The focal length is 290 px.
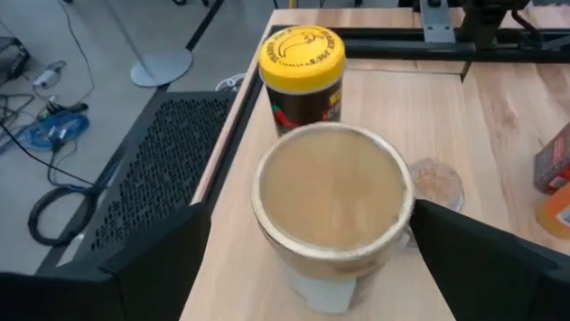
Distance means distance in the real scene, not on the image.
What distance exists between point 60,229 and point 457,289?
61.76 inches

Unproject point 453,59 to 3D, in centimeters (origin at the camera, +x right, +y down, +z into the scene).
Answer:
(29.6, -17.8, 50.9)

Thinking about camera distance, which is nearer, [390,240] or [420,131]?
[390,240]

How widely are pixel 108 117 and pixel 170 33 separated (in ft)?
2.68

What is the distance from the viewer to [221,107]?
73.1cm

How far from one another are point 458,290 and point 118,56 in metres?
2.38

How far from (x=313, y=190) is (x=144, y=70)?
6.498ft

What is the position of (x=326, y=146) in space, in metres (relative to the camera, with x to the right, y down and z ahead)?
(0.016, -0.005, 0.116)

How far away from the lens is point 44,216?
1.30 m

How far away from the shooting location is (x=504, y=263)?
0.216ft

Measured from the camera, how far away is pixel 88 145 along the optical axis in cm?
152.9

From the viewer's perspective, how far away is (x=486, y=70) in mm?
492

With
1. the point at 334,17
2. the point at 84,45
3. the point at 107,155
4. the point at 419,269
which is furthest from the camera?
the point at 84,45

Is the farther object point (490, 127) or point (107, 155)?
point (107, 155)

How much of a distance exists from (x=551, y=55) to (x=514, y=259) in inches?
23.64

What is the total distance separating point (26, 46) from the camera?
7.188 feet

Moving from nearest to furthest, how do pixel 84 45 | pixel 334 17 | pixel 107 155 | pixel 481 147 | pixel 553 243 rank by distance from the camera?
pixel 553 243, pixel 481 147, pixel 334 17, pixel 107 155, pixel 84 45

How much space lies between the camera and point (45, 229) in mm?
1263

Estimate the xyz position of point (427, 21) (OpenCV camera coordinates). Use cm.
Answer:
(27.2, -26.5, 55.2)

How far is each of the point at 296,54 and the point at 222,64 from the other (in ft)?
5.85

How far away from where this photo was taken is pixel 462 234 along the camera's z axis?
0.08m

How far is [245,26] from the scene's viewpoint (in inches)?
80.80

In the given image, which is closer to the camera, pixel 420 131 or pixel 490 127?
pixel 420 131
